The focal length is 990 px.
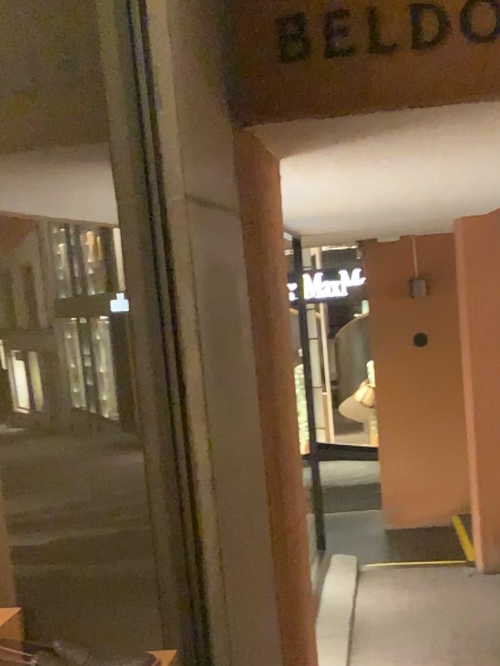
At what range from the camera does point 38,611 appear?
180 centimetres

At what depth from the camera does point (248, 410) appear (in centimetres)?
209

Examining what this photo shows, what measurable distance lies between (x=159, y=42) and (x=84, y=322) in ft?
1.60

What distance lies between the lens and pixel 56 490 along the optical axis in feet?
5.86

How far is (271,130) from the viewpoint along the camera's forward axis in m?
2.27

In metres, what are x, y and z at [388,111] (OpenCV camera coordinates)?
(0.31, -0.49, 2.23)

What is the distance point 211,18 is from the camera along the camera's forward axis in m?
2.15

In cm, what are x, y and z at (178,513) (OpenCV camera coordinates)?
(-13, 32, 175)

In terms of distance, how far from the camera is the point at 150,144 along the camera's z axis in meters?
1.70

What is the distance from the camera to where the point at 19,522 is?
1798mm

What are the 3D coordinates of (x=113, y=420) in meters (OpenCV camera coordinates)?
(-0.24, 0.15, 1.76)

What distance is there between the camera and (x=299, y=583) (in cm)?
264

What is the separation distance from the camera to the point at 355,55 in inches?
85.7

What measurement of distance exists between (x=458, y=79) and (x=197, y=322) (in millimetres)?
848
